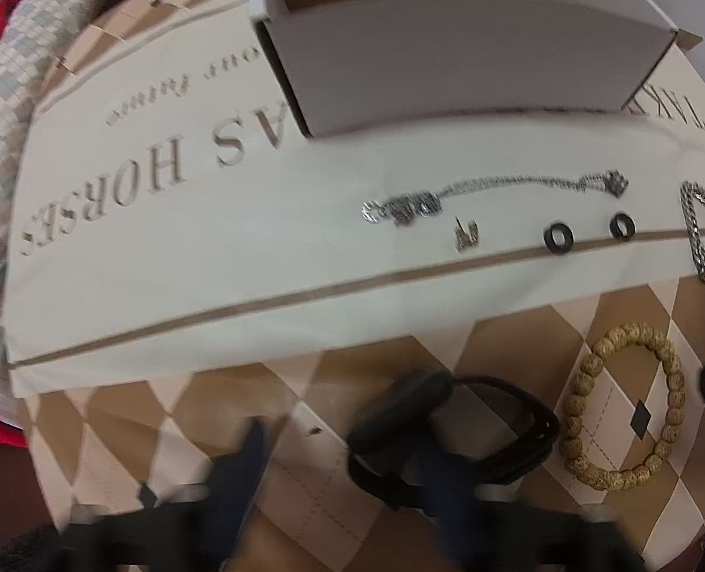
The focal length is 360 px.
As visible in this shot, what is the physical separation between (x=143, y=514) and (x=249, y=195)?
13.1 centimetres

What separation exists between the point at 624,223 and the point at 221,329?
18.9 cm

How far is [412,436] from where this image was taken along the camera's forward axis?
0.373ft

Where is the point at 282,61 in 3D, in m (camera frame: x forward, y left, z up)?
(0.107, 0.023, 0.080)

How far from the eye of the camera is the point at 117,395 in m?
0.142

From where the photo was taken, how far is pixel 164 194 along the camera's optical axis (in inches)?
6.29

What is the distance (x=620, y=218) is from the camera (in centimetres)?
13.3

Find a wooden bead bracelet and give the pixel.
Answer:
[624, 401]

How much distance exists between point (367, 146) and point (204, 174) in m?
0.078

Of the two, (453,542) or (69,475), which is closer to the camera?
(453,542)

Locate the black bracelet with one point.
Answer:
(507, 436)

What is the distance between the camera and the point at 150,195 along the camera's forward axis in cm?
16.1

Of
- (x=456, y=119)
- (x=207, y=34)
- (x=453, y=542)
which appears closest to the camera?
(x=453, y=542)

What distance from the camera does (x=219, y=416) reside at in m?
0.135

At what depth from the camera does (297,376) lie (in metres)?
0.135

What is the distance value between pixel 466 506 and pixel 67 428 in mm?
201

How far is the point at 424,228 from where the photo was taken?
0.141 metres

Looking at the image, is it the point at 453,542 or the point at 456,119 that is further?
the point at 456,119

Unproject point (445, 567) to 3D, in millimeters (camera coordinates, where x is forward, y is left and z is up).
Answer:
(112, -41, -115)
